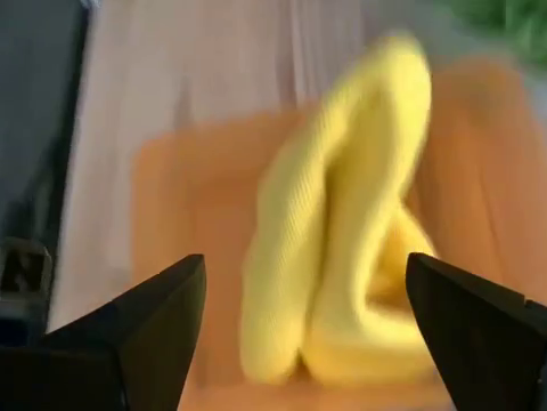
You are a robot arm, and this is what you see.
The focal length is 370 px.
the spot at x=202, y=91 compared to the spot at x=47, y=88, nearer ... the spot at x=202, y=91
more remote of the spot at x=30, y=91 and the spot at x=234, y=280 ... the spot at x=30, y=91
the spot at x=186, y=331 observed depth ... 8.8 centimeters
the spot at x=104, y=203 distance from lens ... 34.4 centimeters
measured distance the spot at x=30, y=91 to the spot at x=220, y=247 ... 30.4 centimeters
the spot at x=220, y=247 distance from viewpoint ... 30.2 centimeters
